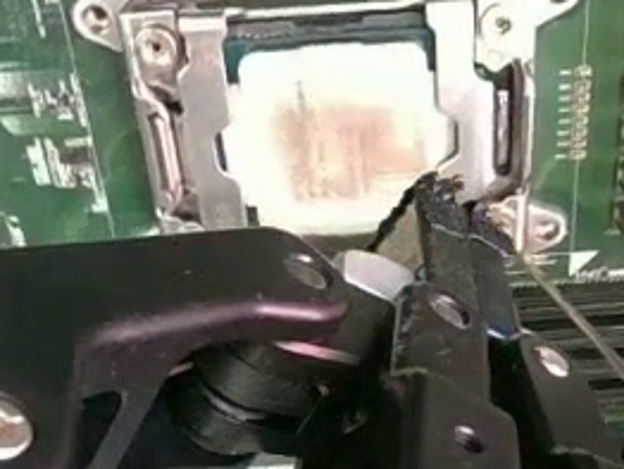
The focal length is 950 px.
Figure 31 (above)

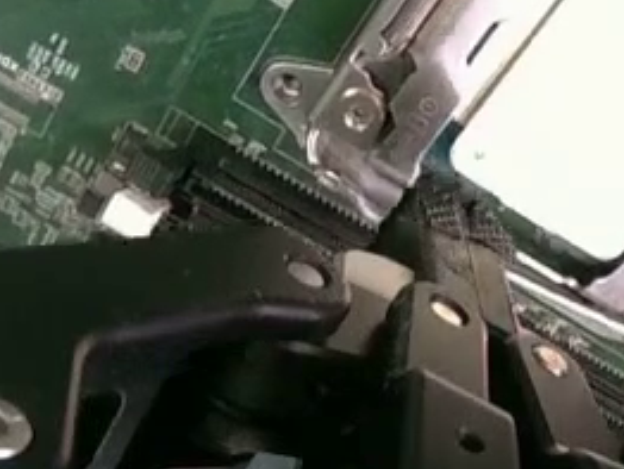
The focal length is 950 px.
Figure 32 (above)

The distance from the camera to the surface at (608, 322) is 181 millimeters.
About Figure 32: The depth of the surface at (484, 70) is 156 millimeters.
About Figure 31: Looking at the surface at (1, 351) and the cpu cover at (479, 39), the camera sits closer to the surface at (1, 351).
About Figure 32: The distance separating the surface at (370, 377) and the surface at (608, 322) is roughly 85 millimeters.
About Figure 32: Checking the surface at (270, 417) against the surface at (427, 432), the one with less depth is the surface at (427, 432).
